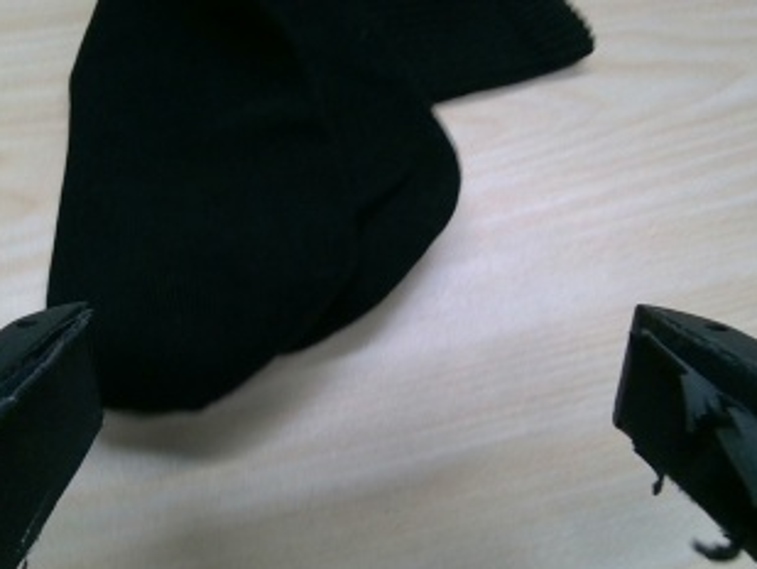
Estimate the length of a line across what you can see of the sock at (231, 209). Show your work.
Physical size ≈ 11.0 cm
Opposite edges: (63, 191), (438, 231)
Size in the image = √((438 - 63)² + (231 - 191)²) = 377 px
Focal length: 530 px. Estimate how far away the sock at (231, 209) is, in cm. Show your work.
Distance = focal length × physical size / size in the image = 530 × 11.0 / 377 = 15.5 cm
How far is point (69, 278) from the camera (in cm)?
14.2
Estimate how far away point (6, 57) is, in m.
0.18
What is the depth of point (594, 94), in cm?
18.1
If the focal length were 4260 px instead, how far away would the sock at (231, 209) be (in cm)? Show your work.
Distance = focal length × physical size / size in the image = 4260 × 11.0 / 377 = 124.3 cm
